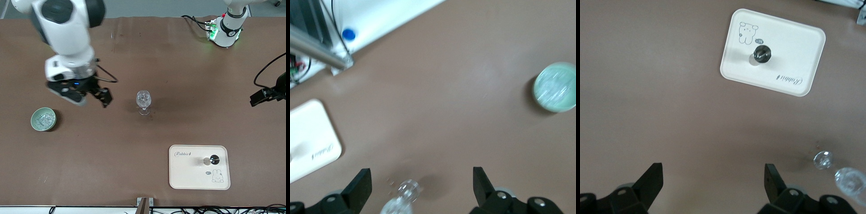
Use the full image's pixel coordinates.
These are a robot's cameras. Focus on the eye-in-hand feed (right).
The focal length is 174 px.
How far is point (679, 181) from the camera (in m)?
0.632
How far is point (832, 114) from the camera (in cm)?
60.0
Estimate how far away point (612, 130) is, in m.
0.596
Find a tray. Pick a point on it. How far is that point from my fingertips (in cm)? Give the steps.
Where the fingertips would meet: at (713, 174), depth ≈ 16.4 cm
Tray: at (794, 49), depth ≈ 56.1 cm
Forward = object depth - fingertip depth = 56.1 - 16.4 = 39.7 cm
Right of the fingertips ≈ 23.8 cm
Down from the fingertips ≈ -25.6 cm
Total distance = √(forward² + right² + down²) = √(39.7² + 23.8² + (-25.6)²) = 52.9 cm
